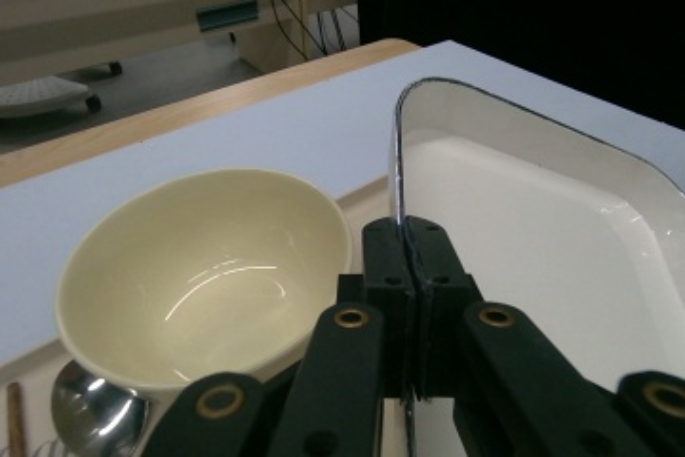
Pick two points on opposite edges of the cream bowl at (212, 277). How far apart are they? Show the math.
Physical size ≈ 11.5 cm
Edge pixels: (55, 316), (348, 248)
Size in the image = √((348 - 55)² + (316 - 248)²) = 301 px
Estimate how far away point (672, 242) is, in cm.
18.6
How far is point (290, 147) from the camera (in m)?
0.353
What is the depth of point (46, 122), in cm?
148.7
